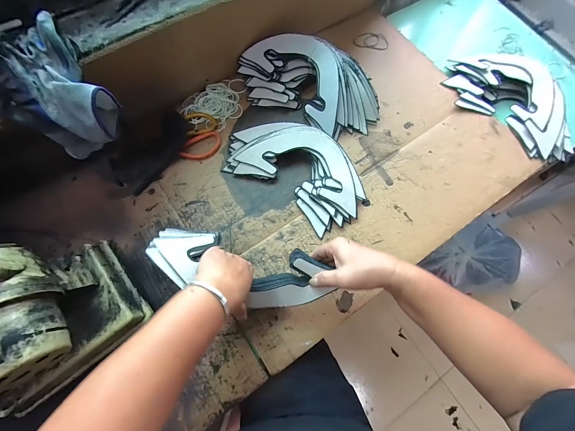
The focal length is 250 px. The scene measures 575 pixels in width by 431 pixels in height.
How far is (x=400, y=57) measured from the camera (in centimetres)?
62.1

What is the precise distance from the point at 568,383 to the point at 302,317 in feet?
1.015

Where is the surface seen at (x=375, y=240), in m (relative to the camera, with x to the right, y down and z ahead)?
(0.166, 0.047, 0.479)

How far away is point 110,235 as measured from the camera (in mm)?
474

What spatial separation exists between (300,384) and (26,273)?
0.398 m

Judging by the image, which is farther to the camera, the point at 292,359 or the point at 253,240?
the point at 253,240

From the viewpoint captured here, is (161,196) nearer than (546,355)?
No

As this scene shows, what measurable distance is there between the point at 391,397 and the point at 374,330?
27.5cm

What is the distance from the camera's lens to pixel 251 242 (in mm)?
477

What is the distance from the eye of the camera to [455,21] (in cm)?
72.6

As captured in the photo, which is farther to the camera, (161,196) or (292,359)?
(161,196)

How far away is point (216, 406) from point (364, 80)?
65.7 centimetres

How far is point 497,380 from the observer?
0.864ft

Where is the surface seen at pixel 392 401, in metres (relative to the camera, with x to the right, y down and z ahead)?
(0.444, 0.787, 1.073)

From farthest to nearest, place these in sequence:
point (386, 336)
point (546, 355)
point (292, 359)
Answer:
point (386, 336), point (292, 359), point (546, 355)

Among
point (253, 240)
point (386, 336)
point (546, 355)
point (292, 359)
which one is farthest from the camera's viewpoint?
point (386, 336)

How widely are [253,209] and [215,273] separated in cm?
21.2

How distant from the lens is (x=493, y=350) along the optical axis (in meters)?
0.270

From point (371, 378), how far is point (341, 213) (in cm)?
96.3

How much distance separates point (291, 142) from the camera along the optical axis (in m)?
0.507

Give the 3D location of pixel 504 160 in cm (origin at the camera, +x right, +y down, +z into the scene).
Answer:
(44.6, -11.2, 52.2)

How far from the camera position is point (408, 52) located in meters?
0.624

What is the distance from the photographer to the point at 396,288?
0.316 m
